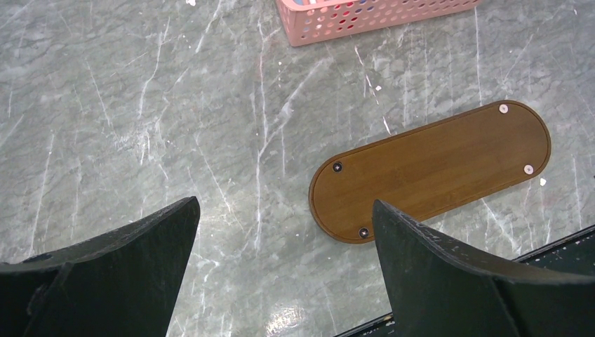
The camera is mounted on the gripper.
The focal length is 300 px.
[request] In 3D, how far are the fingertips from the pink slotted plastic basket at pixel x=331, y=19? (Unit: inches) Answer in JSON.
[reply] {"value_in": 10.4}
